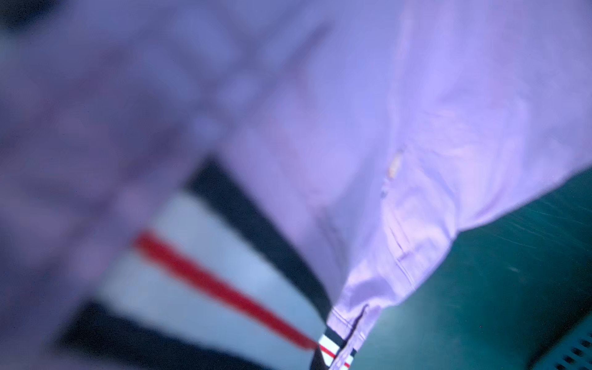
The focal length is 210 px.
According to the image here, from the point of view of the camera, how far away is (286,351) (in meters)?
0.071

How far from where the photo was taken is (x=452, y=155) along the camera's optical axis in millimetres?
153

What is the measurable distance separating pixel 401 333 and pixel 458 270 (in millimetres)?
85

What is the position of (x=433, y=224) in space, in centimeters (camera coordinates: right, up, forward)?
(10.9, -2.6, 16.1)

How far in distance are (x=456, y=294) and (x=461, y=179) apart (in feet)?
0.403

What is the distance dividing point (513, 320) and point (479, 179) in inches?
6.54

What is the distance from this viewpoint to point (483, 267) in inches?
8.02

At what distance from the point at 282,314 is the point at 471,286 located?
232mm

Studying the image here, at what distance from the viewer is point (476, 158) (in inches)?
6.13

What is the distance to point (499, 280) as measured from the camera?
0.677 ft

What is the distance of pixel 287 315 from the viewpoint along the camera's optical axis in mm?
77

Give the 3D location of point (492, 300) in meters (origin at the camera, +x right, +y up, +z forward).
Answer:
(0.203, -0.106, 0.210)

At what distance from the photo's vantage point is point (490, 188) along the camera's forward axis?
16.9cm

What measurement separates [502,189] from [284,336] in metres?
0.207

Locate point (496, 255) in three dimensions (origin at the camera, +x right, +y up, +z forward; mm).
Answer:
(198, -60, 201)

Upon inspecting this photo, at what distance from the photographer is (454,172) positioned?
0.515 feet

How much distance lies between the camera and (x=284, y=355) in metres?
0.069
